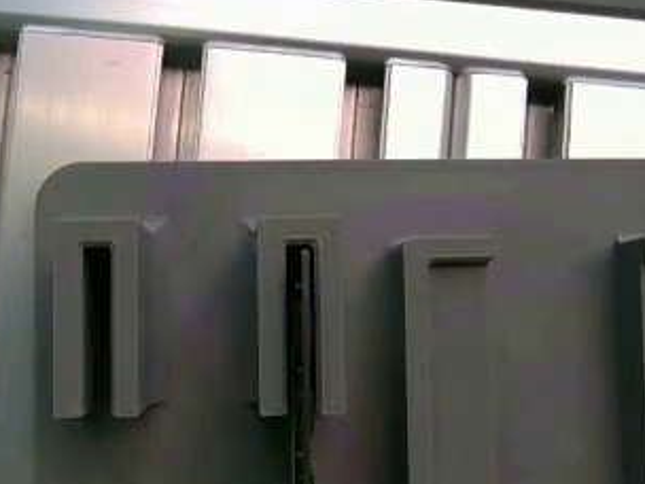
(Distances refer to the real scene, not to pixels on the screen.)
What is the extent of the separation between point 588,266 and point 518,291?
0.016 metres

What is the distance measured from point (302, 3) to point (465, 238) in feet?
0.205

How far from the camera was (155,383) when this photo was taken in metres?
0.162

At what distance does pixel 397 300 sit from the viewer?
0.565 ft

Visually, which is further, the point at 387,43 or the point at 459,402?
the point at 387,43

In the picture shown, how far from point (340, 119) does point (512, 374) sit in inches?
2.52

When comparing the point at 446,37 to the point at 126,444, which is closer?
the point at 126,444

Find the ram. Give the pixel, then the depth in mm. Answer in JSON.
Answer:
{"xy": [300, 391], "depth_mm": 154}

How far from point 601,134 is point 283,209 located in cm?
7.2

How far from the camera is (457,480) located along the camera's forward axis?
0.533ft

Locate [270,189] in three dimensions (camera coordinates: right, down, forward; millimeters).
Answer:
(-11, -11, 173)

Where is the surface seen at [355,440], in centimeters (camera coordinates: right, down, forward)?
(0.6, 4.0, 17.0)

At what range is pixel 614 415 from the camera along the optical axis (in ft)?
0.579

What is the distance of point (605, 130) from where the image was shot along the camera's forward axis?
189 millimetres

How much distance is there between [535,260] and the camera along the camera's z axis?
17.7 cm

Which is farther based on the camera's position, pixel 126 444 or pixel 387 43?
pixel 387 43

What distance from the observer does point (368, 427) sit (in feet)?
0.560

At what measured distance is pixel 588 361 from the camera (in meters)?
0.177
